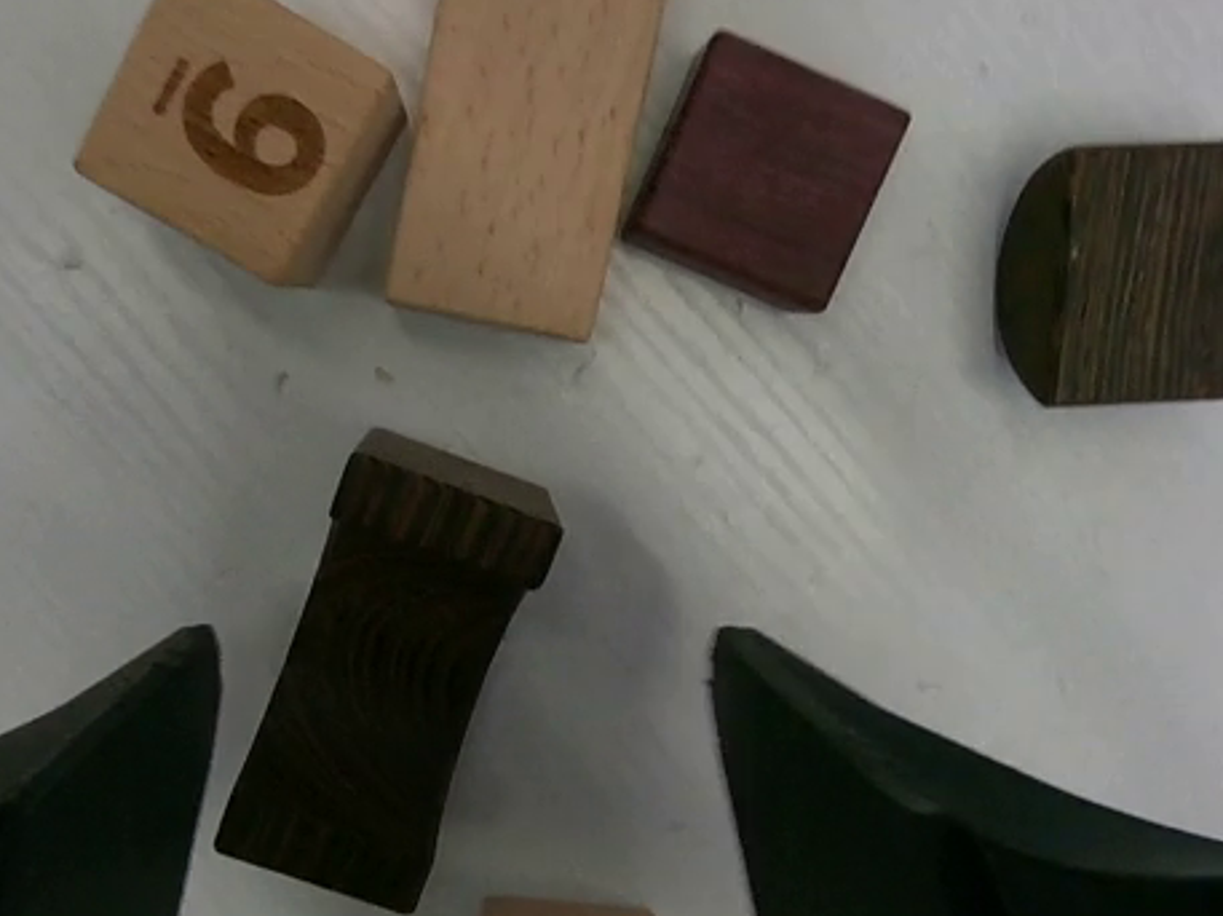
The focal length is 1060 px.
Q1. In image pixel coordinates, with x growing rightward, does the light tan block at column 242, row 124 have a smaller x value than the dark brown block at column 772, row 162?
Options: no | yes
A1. yes

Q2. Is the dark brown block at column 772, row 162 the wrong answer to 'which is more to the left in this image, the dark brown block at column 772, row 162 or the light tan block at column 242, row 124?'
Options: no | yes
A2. yes

